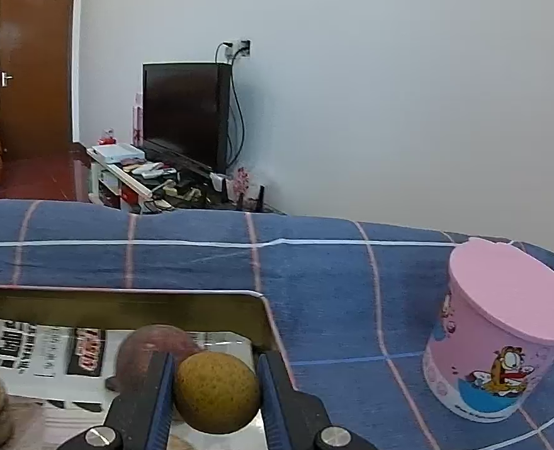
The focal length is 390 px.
1. Where along the depth axis is the blue plaid cloth at 335,282, counting from the camera?
approx. 11 inches
2. Checking: how far is pixel 407,425 from my camera right now?
approx. 8 inches
3. Please determine how far apart pixel 374,104 and the blue plaid cloth at 335,282 are.
approx. 38 inches
4. How far back from the lens is pixel 111,203?
approx. 80 inches
5. Pixel 39,104 is how far from the camera?
approx. 136 inches
